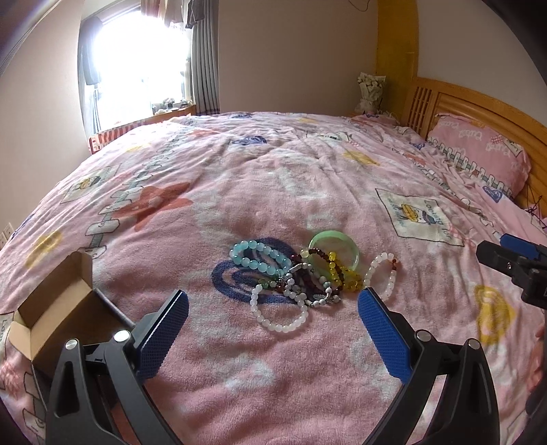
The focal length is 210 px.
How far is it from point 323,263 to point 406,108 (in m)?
1.675

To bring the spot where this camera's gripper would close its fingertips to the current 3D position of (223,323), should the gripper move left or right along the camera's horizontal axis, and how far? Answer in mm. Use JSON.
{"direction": "left", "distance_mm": 50}

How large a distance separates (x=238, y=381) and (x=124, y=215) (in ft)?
1.118

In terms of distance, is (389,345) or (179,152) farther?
(179,152)

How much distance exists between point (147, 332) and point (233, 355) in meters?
0.132

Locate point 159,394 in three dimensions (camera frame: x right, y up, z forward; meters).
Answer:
(-0.104, -0.147, 0.131)

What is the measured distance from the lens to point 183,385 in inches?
5.66

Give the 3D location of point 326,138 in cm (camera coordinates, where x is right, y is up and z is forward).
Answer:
(21.2, 37.7, 74.1)

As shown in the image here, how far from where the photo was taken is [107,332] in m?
0.158

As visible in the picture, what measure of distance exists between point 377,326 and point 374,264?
200mm

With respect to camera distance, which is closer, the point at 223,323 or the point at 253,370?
the point at 253,370

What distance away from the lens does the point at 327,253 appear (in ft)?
0.938

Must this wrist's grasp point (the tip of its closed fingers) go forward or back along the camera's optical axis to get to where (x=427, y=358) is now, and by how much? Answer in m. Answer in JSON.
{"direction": "back", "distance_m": 0.081}

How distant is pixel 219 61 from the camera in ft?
4.319

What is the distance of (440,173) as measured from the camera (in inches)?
23.33

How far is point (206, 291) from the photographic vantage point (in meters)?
0.228

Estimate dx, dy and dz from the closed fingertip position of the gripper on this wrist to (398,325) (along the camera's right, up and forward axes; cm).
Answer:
(5.5, -0.4, -5.7)

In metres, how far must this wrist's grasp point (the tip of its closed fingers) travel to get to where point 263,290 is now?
0.111

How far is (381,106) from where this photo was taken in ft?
4.792

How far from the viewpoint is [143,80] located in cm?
168.6

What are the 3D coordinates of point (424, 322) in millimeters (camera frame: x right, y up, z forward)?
(190, -108, 195)

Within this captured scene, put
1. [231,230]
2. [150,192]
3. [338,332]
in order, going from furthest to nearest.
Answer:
[150,192] → [231,230] → [338,332]

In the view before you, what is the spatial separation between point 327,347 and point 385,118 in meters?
1.619

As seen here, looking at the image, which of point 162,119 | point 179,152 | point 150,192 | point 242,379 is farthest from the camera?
point 162,119

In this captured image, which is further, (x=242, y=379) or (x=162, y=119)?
(x=162, y=119)

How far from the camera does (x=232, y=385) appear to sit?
0.494ft

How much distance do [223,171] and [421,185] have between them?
0.527 meters
